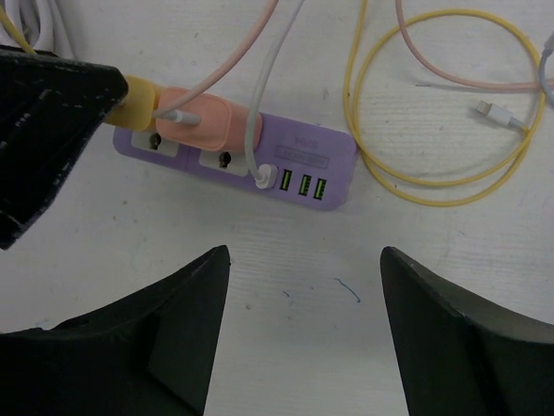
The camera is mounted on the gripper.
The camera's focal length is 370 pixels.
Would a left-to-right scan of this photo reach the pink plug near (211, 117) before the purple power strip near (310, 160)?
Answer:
yes
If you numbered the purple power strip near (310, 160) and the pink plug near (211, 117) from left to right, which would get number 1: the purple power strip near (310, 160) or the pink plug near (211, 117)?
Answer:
the pink plug
